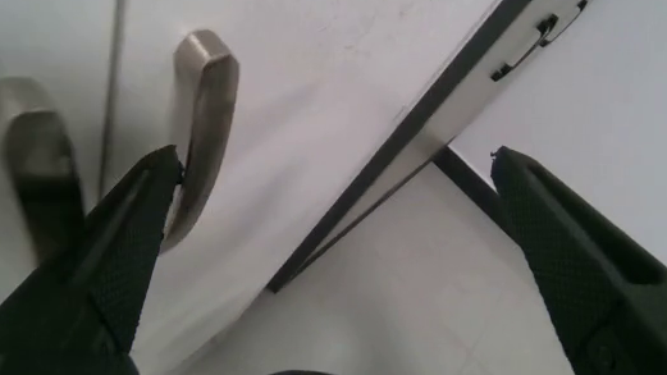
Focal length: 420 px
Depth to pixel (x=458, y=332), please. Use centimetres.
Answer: roughly 105.8 cm
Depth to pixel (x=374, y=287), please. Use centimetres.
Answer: roughly 100.7 cm
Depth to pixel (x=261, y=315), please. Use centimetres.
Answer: roughly 84.7 cm
